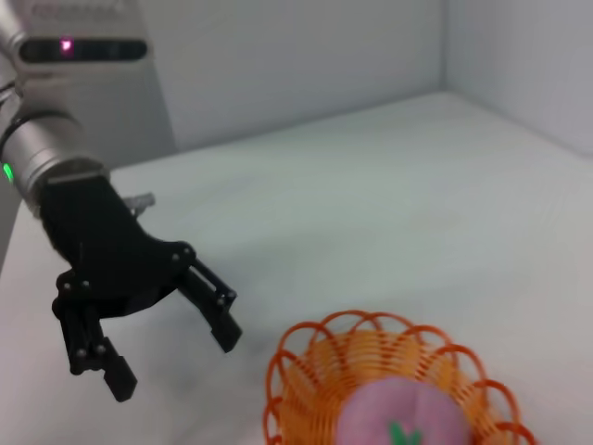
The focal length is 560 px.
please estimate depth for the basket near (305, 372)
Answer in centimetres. 33.7 cm.
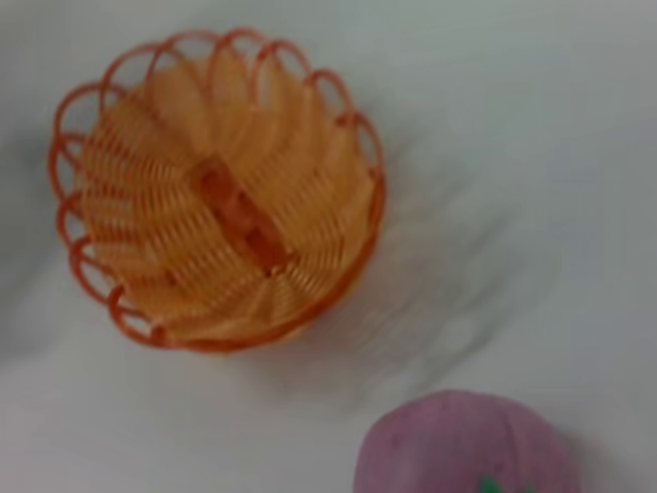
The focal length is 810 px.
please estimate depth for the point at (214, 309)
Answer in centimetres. 31.4 cm.
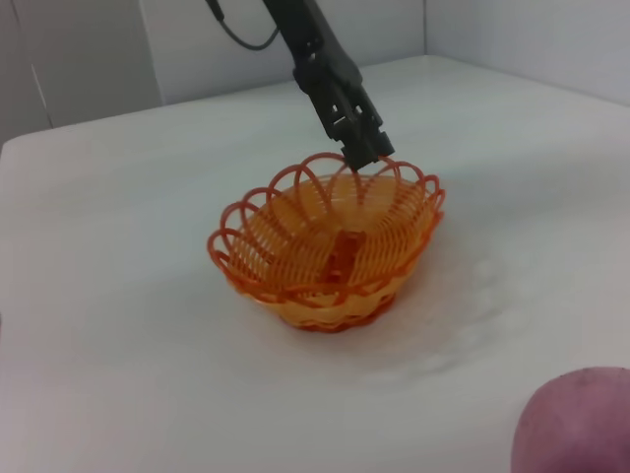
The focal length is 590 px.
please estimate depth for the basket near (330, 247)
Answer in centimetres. 36.9 cm.
